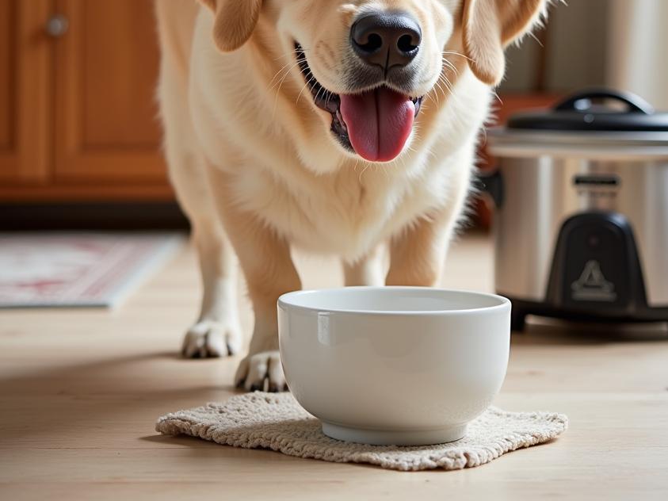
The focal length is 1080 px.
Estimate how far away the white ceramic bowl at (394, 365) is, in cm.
111.5
